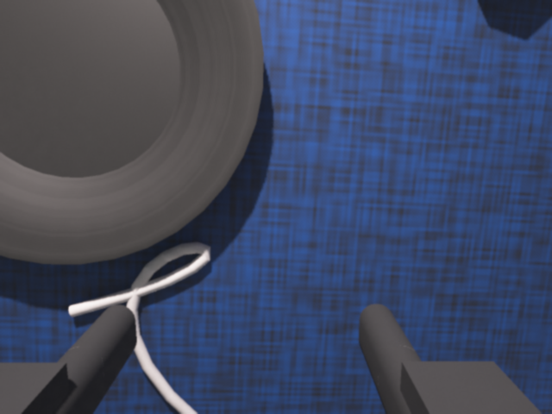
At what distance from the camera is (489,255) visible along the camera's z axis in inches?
9.83

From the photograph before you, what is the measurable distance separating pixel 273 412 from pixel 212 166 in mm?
156

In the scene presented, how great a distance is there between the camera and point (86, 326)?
0.773 ft

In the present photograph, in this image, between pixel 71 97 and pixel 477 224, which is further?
pixel 477 224

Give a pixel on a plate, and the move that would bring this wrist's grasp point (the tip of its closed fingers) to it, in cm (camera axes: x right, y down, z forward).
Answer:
(119,120), offset (-7.2, -8.7, 7.3)

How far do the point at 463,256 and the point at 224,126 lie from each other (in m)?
0.160

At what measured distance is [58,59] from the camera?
8.22 inches

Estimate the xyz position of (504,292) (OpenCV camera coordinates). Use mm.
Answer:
(140, 53, 254)

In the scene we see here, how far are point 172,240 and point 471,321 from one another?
0.187 metres

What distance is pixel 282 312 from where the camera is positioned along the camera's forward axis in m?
0.244

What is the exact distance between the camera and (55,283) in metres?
0.230

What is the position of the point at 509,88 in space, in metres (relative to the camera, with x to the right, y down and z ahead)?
(0.132, -0.067, 0.235)

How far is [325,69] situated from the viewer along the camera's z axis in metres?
0.225

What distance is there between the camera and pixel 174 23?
21.0cm

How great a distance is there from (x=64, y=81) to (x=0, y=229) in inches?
3.18

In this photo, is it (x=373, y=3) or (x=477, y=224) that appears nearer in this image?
(x=373, y=3)

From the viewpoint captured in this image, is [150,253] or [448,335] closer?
[150,253]

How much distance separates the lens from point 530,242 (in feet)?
0.823
